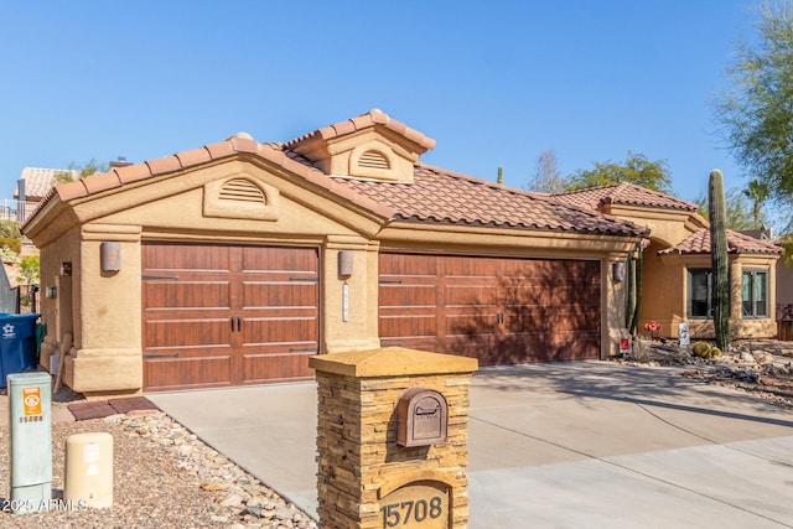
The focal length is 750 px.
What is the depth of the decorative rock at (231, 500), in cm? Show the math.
Edges: (219, 503), (241, 503)
True size ≈ 18.7 cm
Apparent size = 241 - 219 = 22 px
Depth = focal length × true size / apparent size = 750 × 18.7 / 22 = 637.5 cm
